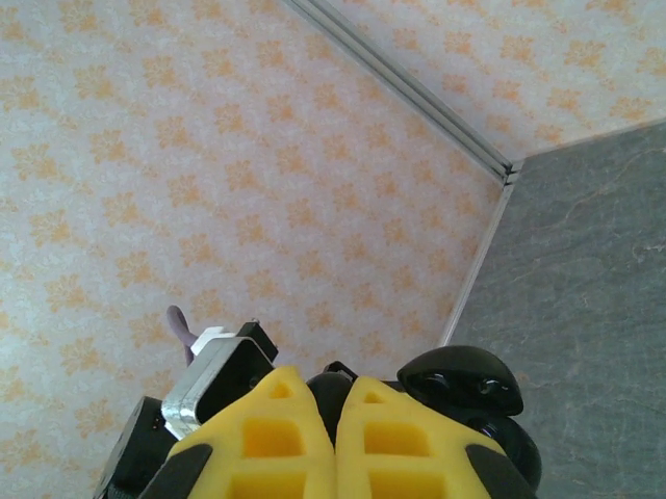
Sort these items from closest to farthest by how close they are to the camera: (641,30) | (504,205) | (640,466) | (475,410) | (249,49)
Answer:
(475,410) < (640,466) < (641,30) < (249,49) < (504,205)

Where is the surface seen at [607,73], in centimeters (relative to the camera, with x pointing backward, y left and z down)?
(-59.5, -39.9, -25.6)

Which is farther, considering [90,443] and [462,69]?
[462,69]

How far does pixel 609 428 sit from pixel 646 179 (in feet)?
1.17

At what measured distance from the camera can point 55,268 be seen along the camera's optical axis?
57.4 cm

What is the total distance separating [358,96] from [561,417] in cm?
62.1

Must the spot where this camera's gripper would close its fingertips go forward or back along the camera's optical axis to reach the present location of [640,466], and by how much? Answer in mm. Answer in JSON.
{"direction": "forward", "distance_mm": 327}

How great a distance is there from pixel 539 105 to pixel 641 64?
0.17m

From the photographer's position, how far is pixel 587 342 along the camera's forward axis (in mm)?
532

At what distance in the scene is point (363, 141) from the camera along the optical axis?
0.78 m

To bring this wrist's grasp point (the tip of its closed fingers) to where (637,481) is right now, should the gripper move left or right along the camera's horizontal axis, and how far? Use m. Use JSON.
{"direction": "right", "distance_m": 0.309}

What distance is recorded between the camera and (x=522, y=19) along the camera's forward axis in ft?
1.92

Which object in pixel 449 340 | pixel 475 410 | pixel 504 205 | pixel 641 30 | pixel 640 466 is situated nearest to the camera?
pixel 475 410

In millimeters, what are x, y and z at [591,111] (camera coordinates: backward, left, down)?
(-668, -422, -223)

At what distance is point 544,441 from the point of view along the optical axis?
0.51 meters

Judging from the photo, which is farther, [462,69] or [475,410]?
[462,69]

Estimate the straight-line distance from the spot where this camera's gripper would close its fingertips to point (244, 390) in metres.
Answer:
0.09

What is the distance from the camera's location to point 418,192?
0.83m

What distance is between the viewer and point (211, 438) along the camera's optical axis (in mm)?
65

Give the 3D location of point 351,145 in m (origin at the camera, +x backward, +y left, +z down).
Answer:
(-0.771, -0.026, -0.192)

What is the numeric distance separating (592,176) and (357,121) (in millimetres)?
417

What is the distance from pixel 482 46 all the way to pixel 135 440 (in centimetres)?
70.7

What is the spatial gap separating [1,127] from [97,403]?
41.1 centimetres

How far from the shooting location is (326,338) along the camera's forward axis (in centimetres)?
74.3

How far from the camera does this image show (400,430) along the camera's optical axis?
0.07m

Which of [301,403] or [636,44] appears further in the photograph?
[636,44]

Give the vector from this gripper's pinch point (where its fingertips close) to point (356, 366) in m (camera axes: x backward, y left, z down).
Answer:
(-0.674, -0.036, 0.192)
